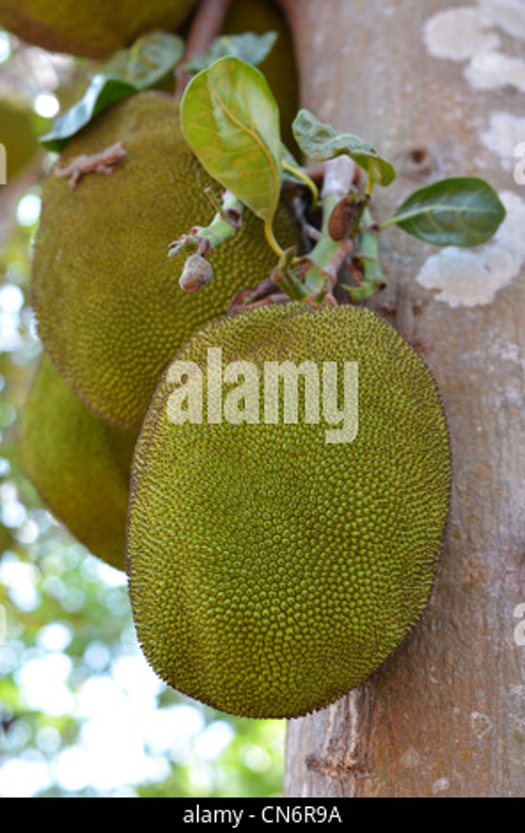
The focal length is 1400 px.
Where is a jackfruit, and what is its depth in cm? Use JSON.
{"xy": [286, 511], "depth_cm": 97.6}
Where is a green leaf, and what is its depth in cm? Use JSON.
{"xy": [236, 132], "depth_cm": 114.6}
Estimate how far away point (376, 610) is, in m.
0.99
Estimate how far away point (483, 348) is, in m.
1.17
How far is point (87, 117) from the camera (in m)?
1.39
